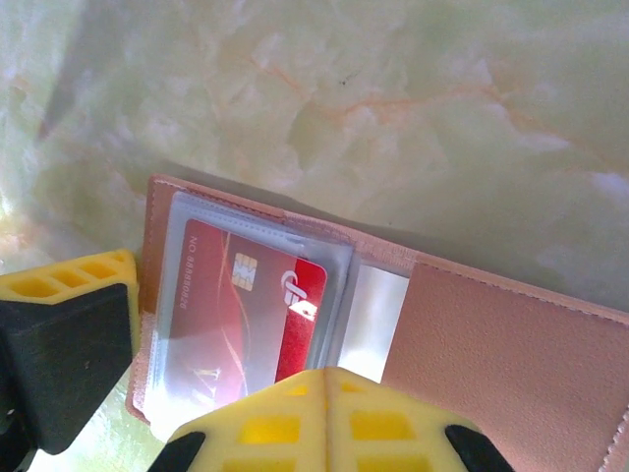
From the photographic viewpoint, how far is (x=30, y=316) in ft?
0.318

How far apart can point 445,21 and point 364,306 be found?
0.268 feet

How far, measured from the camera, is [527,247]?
98mm

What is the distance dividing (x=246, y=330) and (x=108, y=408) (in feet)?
0.339

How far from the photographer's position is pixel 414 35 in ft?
0.341

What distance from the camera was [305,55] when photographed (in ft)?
0.388

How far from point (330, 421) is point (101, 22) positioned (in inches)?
6.83

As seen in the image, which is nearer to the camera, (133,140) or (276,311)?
(276,311)

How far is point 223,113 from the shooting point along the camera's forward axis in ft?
0.437

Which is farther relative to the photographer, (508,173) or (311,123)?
(311,123)

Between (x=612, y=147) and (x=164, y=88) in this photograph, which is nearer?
(x=612, y=147)

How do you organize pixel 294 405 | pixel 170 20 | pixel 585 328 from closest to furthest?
pixel 294 405 < pixel 585 328 < pixel 170 20

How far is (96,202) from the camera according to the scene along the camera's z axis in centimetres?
16.7

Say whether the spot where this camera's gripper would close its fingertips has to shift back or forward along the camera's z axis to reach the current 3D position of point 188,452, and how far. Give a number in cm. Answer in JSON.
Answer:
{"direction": "back", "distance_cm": 3.5}

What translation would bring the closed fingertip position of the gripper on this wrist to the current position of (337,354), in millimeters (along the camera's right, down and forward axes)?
(5, 1, 27)

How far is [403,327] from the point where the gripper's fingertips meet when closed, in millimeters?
31

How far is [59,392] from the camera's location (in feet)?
0.363

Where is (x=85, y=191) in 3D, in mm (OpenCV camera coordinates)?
(-103, -20, 169)

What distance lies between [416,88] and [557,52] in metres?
0.034

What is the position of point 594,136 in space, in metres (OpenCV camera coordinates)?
(0.065, -0.024, 0.089)

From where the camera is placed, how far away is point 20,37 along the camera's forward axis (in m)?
0.177

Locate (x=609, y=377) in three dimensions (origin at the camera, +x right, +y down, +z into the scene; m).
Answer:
(0.072, 0.034, 0.093)

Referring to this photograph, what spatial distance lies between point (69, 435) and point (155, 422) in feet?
0.135

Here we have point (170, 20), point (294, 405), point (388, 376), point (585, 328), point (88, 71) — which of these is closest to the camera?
point (294, 405)

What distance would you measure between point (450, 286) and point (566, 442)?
4.9 centimetres

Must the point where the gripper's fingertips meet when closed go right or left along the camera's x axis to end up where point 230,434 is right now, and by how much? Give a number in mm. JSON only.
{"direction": "left", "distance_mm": 16}

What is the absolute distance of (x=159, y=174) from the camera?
14.9 cm
